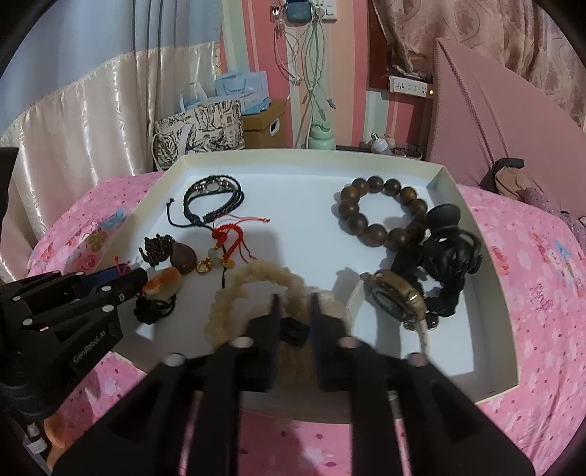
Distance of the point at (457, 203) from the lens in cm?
Relative to the camera, the point at (457, 203) sits at a depth of 18.1 centimeters.

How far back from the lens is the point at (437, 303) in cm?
The photo places the point at (437, 303) at a depth of 13.2 centimeters.

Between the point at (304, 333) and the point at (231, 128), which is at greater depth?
Seen from the camera, of the point at (304, 333) and the point at (231, 128) the further one is the point at (231, 128).

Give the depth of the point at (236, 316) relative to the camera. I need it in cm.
The distance between the lens and the point at (236, 316) is 14.5 centimeters.

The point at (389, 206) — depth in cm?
Seen from the camera, the point at (389, 206) lies at a depth of 21.4 centimeters.

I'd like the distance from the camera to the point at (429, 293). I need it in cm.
The point at (429, 293) has a depth from the camera of 14.9 centimeters.

